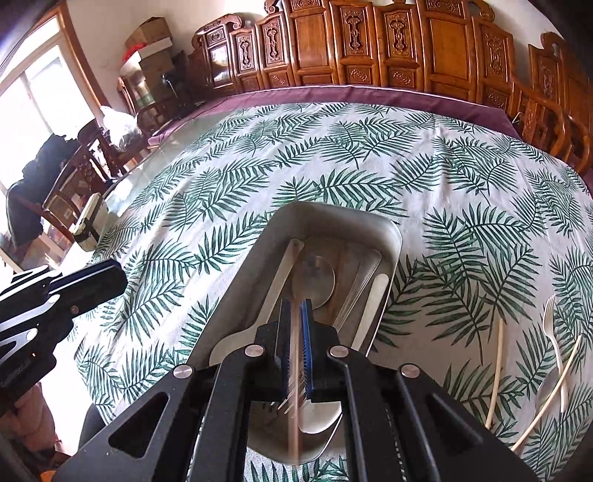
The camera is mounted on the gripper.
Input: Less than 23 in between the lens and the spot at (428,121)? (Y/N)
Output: Y
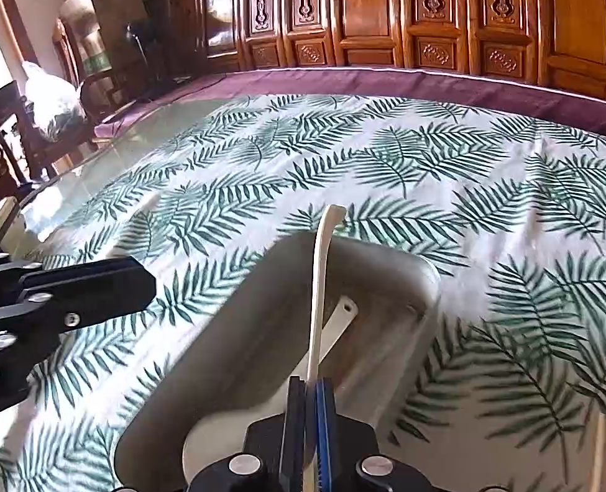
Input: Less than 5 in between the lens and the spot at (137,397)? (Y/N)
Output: N
